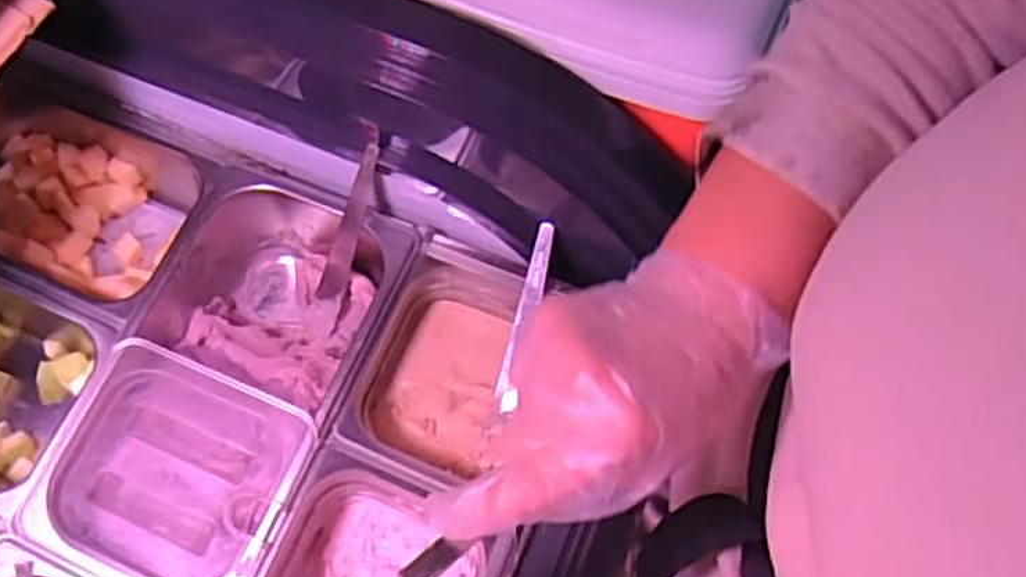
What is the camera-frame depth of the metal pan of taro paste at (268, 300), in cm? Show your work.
Edge pixels: (318, 201), (228, 379)
True size across the view ≈ 16.3 cm
Size in the image = √((318 - 228)² + (379 - 201)²) = 199 px
Focal length ≈ 840 px
Depth = focal length × true size / size in the image = 840 × 16.3 / 199 = 68.8 cm
